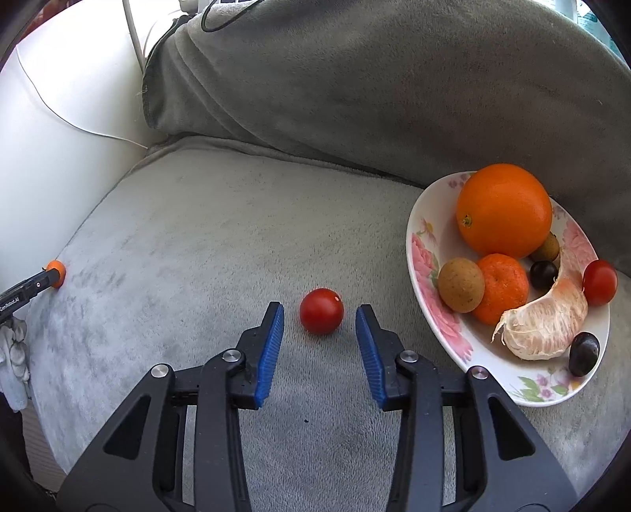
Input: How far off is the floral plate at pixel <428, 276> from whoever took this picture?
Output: 5 inches.
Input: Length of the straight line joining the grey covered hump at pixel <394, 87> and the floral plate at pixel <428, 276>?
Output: 5 inches.
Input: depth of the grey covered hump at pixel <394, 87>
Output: 5 inches.
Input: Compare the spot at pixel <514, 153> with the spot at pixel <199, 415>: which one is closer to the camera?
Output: The spot at pixel <199, 415>.
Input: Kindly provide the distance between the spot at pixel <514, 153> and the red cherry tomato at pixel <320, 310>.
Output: 7 inches.
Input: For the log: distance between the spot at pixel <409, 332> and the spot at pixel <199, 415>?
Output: 5 inches.
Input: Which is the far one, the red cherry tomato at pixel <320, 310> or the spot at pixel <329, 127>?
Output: The spot at pixel <329, 127>.
